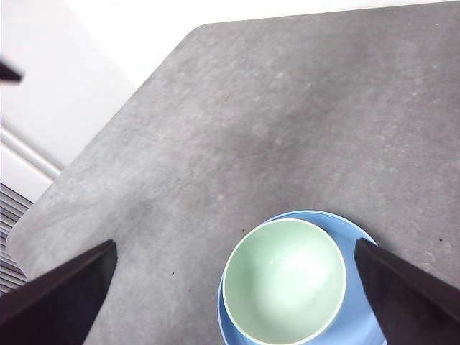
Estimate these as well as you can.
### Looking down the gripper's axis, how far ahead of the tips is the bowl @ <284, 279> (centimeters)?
21.6 cm forward.

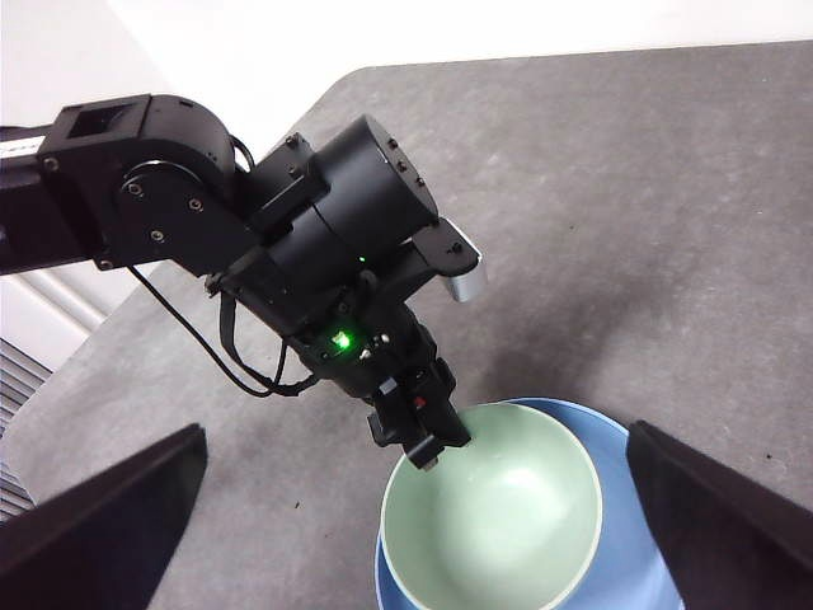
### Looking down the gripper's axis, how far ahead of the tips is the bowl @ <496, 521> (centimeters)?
19.8 cm forward.

